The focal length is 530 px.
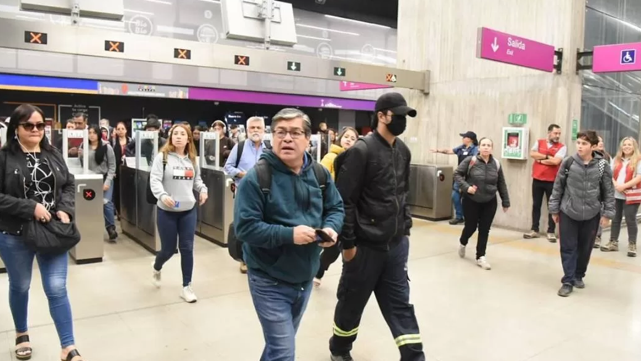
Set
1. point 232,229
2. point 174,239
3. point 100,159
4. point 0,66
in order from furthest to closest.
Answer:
1. point 0,66
2. point 100,159
3. point 174,239
4. point 232,229

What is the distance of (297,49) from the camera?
17.1 meters

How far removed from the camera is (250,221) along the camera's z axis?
2167 mm

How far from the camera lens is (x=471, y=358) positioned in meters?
3.47

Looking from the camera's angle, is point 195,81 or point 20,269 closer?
point 20,269

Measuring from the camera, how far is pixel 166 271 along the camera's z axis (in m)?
5.54

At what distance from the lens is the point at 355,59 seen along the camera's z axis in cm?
1856

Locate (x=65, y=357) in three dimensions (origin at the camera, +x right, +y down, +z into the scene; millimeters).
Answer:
(-1464, 1018, 3084)

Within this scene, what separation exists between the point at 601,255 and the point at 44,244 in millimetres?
6404

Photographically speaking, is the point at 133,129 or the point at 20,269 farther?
the point at 133,129

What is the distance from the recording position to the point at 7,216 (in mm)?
2976

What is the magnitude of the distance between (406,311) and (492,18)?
700 cm

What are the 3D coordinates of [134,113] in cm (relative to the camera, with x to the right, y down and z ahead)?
(-518, -187, 1506)

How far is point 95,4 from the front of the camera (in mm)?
6519

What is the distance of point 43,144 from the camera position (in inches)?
125

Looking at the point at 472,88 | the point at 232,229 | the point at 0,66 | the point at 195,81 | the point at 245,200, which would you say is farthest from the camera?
the point at 195,81

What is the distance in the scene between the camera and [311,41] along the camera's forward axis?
1750cm

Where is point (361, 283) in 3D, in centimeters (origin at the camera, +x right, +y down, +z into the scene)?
(23, 58, 299)

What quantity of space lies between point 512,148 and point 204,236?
4940 mm

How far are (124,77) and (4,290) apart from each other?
390 inches

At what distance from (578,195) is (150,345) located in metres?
3.86

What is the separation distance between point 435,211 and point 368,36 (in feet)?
35.9
